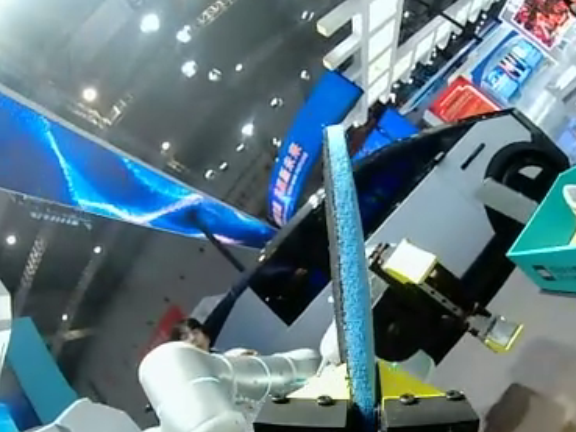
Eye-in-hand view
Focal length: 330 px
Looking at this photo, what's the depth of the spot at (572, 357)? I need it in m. 0.37
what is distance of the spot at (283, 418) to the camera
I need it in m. 0.08
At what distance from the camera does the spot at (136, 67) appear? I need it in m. 4.95
